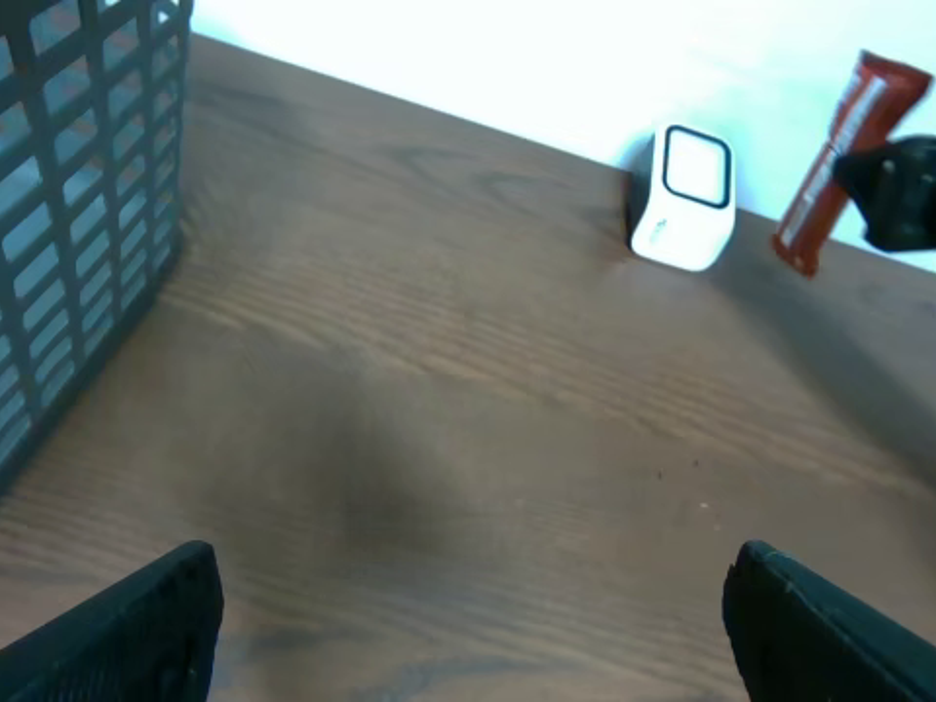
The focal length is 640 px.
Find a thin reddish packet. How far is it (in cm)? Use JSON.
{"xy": [890, 84], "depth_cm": 42.0}
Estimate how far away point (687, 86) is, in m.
0.64
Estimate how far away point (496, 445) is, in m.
0.45
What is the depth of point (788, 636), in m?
0.08
